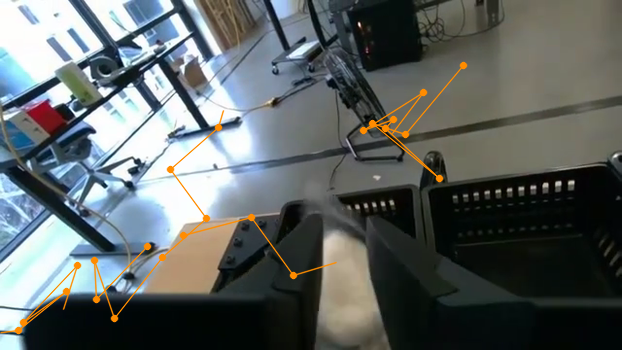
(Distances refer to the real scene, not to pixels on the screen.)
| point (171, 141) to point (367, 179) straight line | 7.4 ft |
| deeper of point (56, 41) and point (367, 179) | point (56, 41) |
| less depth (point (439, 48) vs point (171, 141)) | point (439, 48) |
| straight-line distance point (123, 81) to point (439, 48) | 7.4 ft |
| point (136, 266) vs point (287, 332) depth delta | 5.9 ft |
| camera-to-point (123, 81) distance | 6.3 ft |
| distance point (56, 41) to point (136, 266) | 8.4 ft |
